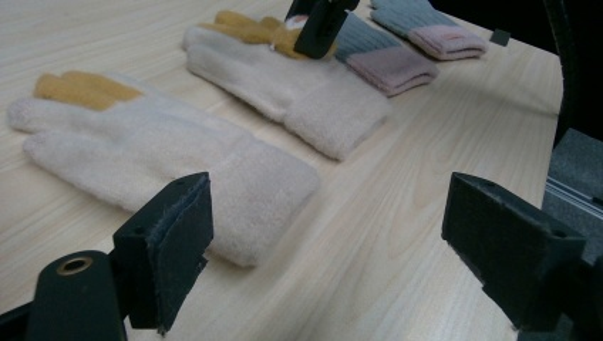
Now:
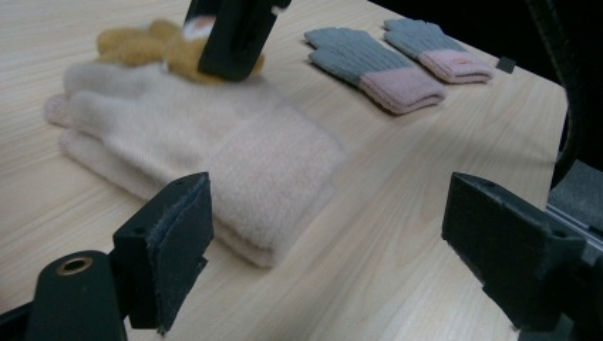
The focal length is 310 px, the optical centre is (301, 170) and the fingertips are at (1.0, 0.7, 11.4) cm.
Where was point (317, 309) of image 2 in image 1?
[305, 309]
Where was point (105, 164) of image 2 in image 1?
[72, 169]
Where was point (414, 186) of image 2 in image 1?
[406, 172]
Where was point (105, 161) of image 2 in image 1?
[72, 166]
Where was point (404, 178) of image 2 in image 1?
[395, 163]
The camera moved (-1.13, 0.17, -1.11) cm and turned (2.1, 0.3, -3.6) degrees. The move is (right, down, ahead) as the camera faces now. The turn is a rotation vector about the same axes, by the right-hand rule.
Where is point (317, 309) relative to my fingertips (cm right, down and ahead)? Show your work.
In image 1: (305, 309)
Lens distortion: small
With the camera's turn undone = (305, 309) rotated by (-2.1, -0.3, 3.6) degrees = (294, 323)
Disparity in x = 294 - 317 = -23 px
Pixels from centre = 294 - 301 = -7 px
Depth = (focal length * move right - pixels from centre * move ahead) / disparity = (310 * (-1.13) - (-7) * (-1.11)) / (-23) = (-350.3 - 7.77) / (-23) = -358.07 / (-23) = 15.6 cm
Right of the camera = (x - centre x) * depth / focal length = (317 - 301) * 15.6 / 310 = 0.8 cm
Down from the camera = (y - centre y) * depth / focal length = (309 - 170) * 15.6 / 310 = 7.0 cm
Offset = (right, down, depth) - fingertips = (0.8, 7.0, 15.6) - (1.0, 0.7, 11.4) = (-0.2, 6.3, 4.2) cm
If I closed now, would that point be between the fingertips? no
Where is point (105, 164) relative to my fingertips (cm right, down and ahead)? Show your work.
In image 1: (72, 169)
Lens distortion: small
With the camera's turn undone = (72, 169) rotated by (-2.1, -0.3, 3.6) degrees = (70, 166)
Disparity in x = 70 - 105 = -35 px
Pixels from centre = 70 - 301 = -231 px
Depth = (focal length * move right - pixels from centre * move ahead) / disparity = (310 * (-1.13) - (-231) * (-1.11)) / (-35) = (-350.3 - 256.41) / (-35) = -606.71 / (-35) = 17.3 cm
Right of the camera = (x - centre x) * depth / focal length = (105 - 301) * 17.3 / 310 = -10.9 cm
Down from the camera = (y - centre y) * depth / focal length = (164 - 170) * 17.3 / 310 = -0.3 cm
Offset = (right, down, depth) - fingertips = (-10.9, -0.3, 17.3) - (1.0, 0.7, 11.4) = (-11.9, -1.0, 5.9) cm
If I closed now, would that point be between the fingertips? no
